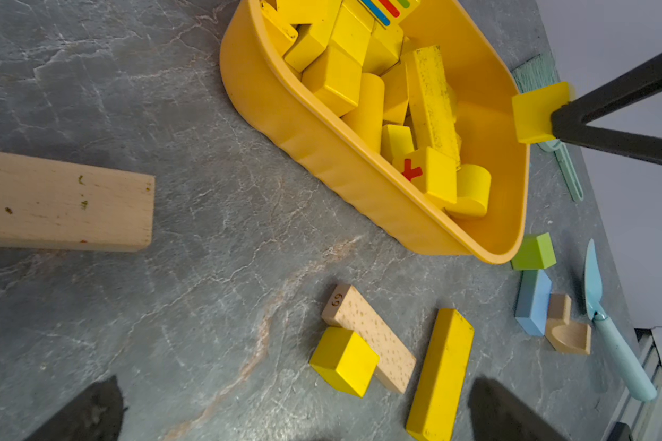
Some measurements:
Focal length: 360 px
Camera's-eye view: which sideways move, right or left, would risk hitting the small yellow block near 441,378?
Right.

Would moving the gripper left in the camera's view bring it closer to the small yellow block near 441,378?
No.

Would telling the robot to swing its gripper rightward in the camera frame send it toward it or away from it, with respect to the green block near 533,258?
Toward it.

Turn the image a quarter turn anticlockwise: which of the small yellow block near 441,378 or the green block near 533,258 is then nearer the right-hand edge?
The small yellow block.

